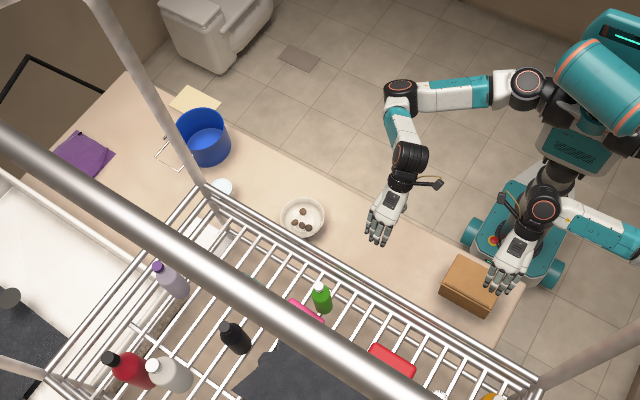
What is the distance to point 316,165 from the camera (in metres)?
2.822

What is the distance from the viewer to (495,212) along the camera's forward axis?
7.830 ft

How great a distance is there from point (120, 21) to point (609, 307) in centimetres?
276.5

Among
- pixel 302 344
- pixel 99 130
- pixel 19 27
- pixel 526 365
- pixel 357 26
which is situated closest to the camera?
pixel 302 344

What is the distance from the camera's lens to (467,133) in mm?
2835

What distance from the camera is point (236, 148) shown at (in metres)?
2.047

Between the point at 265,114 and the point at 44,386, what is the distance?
1.752 meters

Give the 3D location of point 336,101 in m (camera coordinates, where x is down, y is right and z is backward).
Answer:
(-0.536, 0.090, -2.994)

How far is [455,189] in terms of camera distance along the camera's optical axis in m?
2.697

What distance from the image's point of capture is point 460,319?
1696mm

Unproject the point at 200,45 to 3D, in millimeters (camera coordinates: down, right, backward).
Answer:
(-825, -638, -2941)

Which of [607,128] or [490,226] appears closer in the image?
[607,128]

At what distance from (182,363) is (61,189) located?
1.035 metres

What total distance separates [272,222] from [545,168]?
0.952 meters

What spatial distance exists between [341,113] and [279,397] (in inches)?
73.93

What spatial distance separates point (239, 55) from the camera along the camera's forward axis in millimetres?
3198

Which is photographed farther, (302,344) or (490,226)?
(490,226)

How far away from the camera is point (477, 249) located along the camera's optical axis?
2.334m

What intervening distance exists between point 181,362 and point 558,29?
2653 millimetres

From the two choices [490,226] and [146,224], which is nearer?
[146,224]

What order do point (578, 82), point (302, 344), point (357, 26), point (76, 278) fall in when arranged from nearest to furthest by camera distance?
1. point (302, 344)
2. point (578, 82)
3. point (76, 278)
4. point (357, 26)

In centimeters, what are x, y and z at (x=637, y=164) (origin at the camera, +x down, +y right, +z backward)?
(-17.3, 154.4, -267.7)

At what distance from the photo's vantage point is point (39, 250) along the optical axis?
6.259ft
